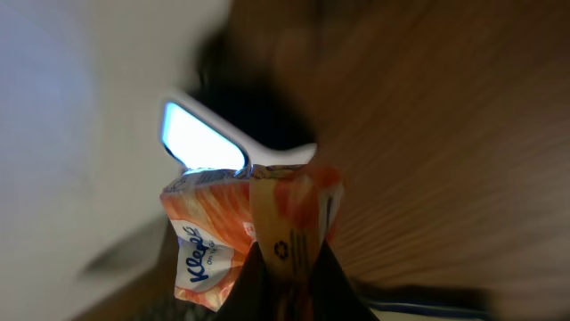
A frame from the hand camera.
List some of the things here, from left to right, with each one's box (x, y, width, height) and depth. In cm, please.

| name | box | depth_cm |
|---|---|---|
| white smartphone | [161, 92, 155, 77] | 24.6 |
| black object | [187, 27, 129, 124] | 30.8 |

